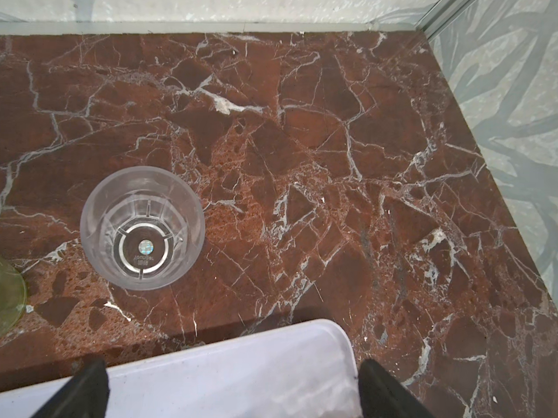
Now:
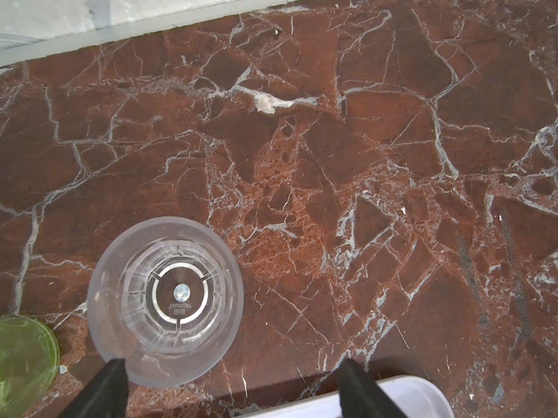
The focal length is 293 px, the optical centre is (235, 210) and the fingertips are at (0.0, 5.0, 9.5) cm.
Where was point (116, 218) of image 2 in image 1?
[88, 182]
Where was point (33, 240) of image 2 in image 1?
[6, 193]
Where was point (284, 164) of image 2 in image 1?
[235, 155]
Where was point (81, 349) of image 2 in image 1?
[48, 291]
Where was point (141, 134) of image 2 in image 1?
[115, 115]
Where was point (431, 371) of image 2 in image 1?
[338, 319]
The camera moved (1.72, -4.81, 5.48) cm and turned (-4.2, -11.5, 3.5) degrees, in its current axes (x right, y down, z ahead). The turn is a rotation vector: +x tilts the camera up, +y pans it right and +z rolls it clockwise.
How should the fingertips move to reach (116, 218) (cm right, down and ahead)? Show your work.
Same point in image 1: (88, 182)
Lens distortion: small
Corrected for the turn = (88, 182) rotated by (4.2, 11.5, -3.5) degrees = (153, 170)
Parallax in y = 170 - 218 = -48 px
Pixels from centre = 170 - 210 = -40 px
Depth = (focal length * move down - pixels from centre * move ahead) / parallax = (293 * (-4.81) - (-40) * 5.48) / (-48) = (-1409.33 - (-219.2)) / (-48) = -1190.13 / (-48) = 24.8 cm
Right of the camera = (x - centre x) * depth / focal length = (116 - 235) * 24.8 / 293 = -10.1 cm
Down from the camera = (y - centre y) * depth / focal length = (218 - 210) * 24.8 / 293 = 0.7 cm
Offset = (right, down, depth) - fingertips = (-10.1, 0.7, 24.8) - (0.0, 5.0, 9.5) = (-10.1, -4.3, 15.3) cm
Between the fingers? no
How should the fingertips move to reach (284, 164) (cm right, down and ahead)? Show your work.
Same point in image 1: (235, 155)
Lens distortion: small
Corrected for the turn = (235, 155) rotated by (4.2, 11.5, -3.5) degrees = (291, 129)
Parallax in y = 129 - 164 = -35 px
Pixels from centre = 129 - 210 = -81 px
Depth = (focal length * move down - pixels from centre * move ahead) / parallax = (293 * (-4.81) - (-81) * 5.48) / (-35) = (-1409.33 - (-443.88)) / (-35) = -965.45 / (-35) = 27.6 cm
Right of the camera ≈ 4.6 cm
Down from the camera ≈ -4.0 cm
Offset = (right, down, depth) - fingertips = (4.6, -4.0, 27.6) - (0.0, 5.0, 9.5) = (4.6, -9.0, 18.1) cm
Between the fingers? no
